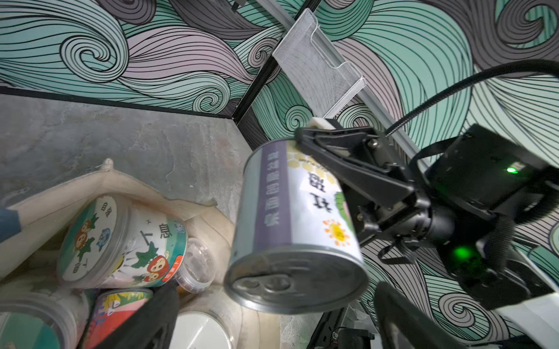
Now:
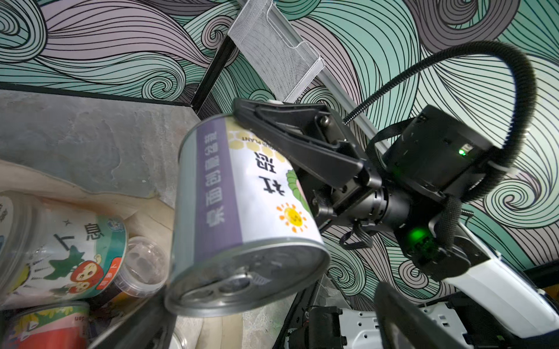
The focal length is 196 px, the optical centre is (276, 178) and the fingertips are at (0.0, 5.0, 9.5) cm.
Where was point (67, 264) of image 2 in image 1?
[146, 256]
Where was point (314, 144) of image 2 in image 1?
[367, 168]
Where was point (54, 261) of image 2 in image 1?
[139, 253]
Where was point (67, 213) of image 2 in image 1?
[147, 213]
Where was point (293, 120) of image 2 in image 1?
[343, 143]
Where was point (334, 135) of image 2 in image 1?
[382, 157]
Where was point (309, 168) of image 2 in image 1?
[360, 189]
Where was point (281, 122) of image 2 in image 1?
[332, 145]
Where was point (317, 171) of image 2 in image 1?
[367, 192]
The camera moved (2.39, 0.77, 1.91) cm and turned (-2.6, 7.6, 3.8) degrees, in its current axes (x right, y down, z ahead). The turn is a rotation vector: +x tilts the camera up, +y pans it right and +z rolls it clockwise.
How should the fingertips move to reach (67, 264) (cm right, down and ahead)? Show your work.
Same point in image 1: (146, 256)
Lens distortion: small
Without the rotation = (146, 256) rotated by (2.6, -7.6, -3.8) degrees = (114, 263)
Shift in x = 114 - 67 = 47 px
Pixels from centre = 114 - 276 = -162 px
Depth = (focal length · move right - pixels from centre · move ahead) / shift = (196 · 2.39 - (-162) · 1.91) / 47 = (468.44 - (-309.42)) / 47 = 777.86 / 47 = 16.6 cm
Right of the camera ≈ -17.8 cm
Down from the camera ≈ 6.8 cm
Offset = (right, down, depth) - fingertips = (-17.8, 6.8, 16.6) - (0.0, 5.0, 9.5) = (-17.8, 1.8, 7.1) cm
Between the fingers? no
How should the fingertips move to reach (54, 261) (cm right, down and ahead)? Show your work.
Same point in image 1: (139, 253)
Lens distortion: small
Without the rotation = (139, 253) rotated by (2.6, -7.6, -3.8) degrees = (105, 261)
Shift in x = 105 - 54 = 51 px
Pixels from centre = 105 - 276 = -171 px
Depth = (focal length · move right - pixels from centre · move ahead) / shift = (196 · 2.39 - (-171) · 1.91) / 51 = (468.44 - (-326.61)) / 51 = 795.05 / 51 = 15.6 cm
Right of the camera ≈ -17.7 cm
Down from the camera ≈ 6.2 cm
Offset = (right, down, depth) - fingertips = (-17.7, 6.2, 15.6) - (0.0, 5.0, 9.5) = (-17.7, 1.2, 6.1) cm
Between the fingers? no
